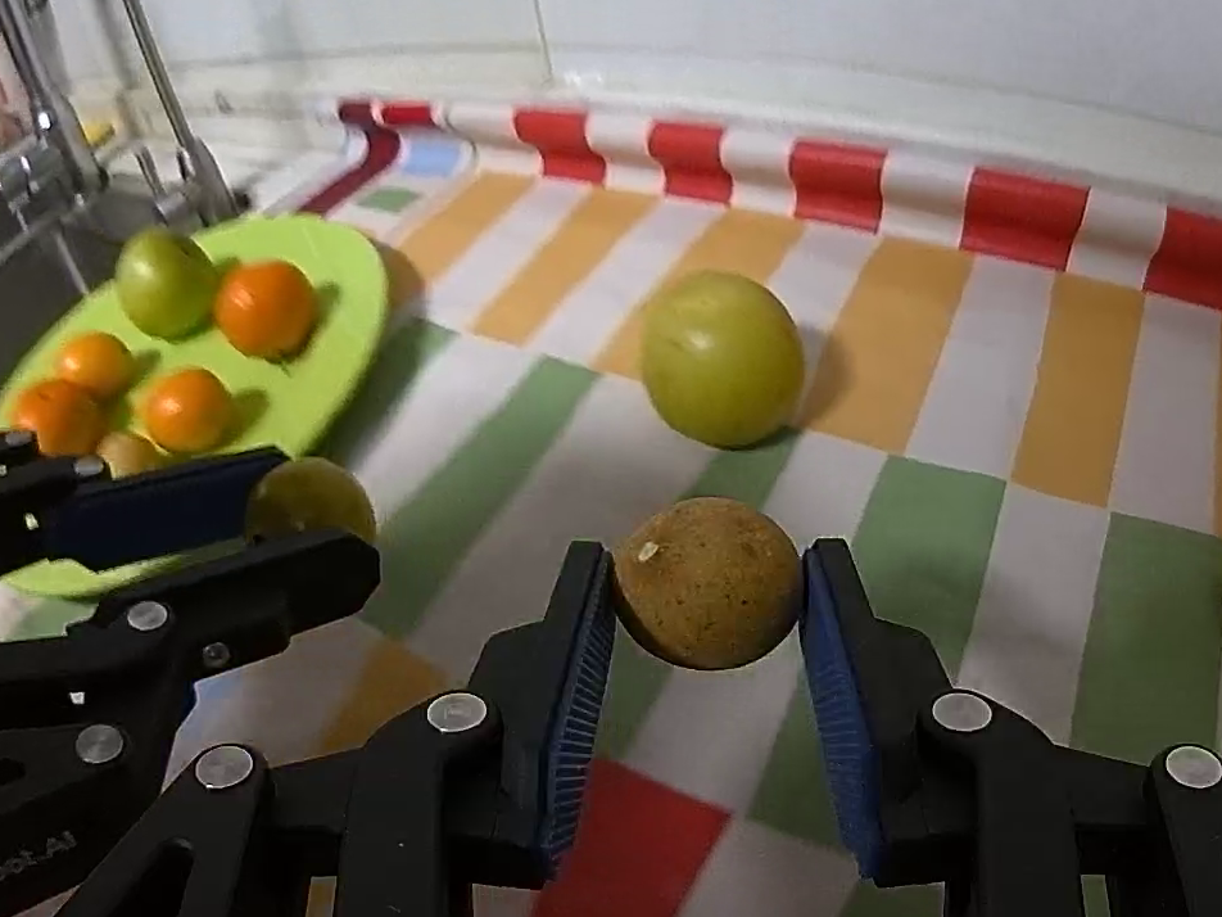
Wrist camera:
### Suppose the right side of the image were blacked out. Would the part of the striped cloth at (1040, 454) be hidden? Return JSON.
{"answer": "yes"}

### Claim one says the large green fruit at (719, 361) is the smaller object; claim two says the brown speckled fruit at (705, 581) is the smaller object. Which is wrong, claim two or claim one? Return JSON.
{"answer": "claim one"}

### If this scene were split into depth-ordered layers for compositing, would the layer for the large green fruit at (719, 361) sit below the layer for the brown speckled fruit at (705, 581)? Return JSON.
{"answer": "yes"}

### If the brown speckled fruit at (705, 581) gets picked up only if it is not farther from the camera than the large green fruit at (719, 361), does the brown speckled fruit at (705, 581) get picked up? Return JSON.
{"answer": "yes"}

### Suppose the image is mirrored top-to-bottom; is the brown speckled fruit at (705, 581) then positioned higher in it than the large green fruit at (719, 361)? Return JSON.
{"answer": "yes"}

